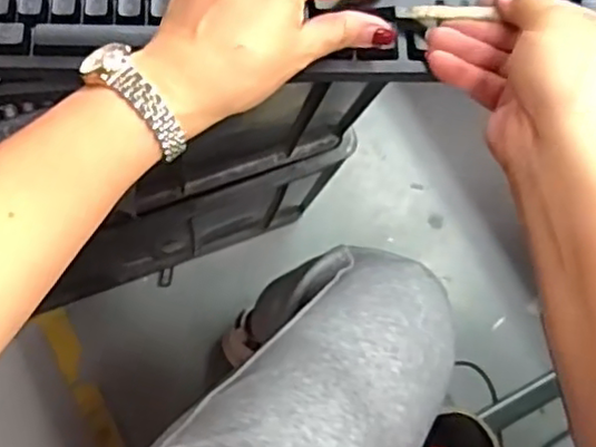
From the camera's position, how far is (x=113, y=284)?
1092mm

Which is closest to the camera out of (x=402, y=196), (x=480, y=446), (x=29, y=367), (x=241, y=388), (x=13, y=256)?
(x=13, y=256)

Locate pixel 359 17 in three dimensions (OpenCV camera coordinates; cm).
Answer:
(3.3, -11.5, 38.9)

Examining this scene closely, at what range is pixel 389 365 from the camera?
57.0cm

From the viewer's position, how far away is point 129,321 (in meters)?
1.088

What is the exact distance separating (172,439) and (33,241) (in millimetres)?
267

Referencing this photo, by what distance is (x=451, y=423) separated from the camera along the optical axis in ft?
2.372

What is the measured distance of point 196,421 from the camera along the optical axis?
1.776 ft

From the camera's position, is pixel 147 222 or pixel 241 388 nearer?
pixel 241 388

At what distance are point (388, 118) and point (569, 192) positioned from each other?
878 mm

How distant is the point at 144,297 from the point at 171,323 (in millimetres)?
60

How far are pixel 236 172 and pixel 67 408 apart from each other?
0.519 m

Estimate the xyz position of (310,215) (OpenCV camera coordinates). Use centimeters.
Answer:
(1.6, -1.5, 114.1)

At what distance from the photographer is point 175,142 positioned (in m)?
0.344

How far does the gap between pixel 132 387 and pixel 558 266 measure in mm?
857

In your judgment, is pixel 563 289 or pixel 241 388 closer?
pixel 563 289

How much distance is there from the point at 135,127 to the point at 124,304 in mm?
809

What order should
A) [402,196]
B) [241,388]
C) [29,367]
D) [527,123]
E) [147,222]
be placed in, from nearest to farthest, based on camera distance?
[527,123] → [241,388] → [147,222] → [29,367] → [402,196]

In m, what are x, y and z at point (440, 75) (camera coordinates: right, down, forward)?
(0.077, -0.083, 0.397)

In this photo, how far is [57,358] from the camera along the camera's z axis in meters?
1.071

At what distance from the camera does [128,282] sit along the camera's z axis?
3.621 ft

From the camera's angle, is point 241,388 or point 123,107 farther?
point 241,388

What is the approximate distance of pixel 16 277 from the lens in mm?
314
